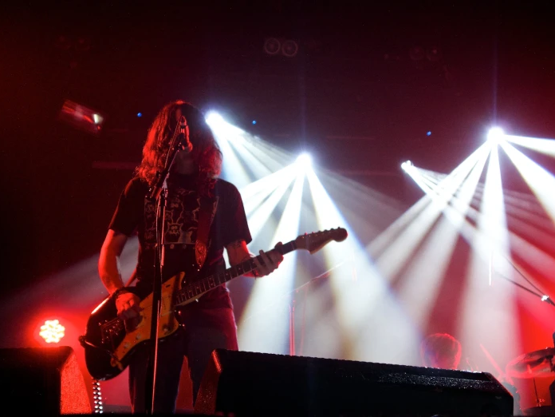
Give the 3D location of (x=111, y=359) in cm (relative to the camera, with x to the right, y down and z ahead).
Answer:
(-94, 85, 288)

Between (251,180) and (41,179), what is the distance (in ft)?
10.1

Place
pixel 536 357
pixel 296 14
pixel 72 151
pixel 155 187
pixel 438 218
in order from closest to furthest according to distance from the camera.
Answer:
pixel 155 187
pixel 536 357
pixel 296 14
pixel 72 151
pixel 438 218

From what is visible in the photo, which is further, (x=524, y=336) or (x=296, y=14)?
(x=524, y=336)

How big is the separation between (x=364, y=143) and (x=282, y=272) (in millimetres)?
2361

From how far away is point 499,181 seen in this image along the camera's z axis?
802cm

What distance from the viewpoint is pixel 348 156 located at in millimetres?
7884

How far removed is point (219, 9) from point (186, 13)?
0.36 meters

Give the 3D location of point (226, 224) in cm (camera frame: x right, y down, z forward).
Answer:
(-32, 10, 320)

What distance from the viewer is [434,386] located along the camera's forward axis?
159cm

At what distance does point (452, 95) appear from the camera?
6750 millimetres

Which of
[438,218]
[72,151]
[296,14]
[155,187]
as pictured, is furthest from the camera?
[438,218]

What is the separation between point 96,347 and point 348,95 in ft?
16.2

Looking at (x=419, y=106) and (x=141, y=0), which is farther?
(x=419, y=106)

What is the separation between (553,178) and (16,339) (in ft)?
25.4

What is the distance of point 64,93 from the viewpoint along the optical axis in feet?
20.5

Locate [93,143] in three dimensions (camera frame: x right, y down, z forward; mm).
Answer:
(-2531, -895, 7033)

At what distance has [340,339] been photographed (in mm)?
7949

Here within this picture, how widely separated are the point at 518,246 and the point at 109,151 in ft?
20.6

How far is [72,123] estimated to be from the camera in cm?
657

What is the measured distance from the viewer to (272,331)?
7636 millimetres

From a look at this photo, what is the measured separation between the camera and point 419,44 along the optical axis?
613 cm

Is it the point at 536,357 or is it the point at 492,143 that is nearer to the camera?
the point at 536,357
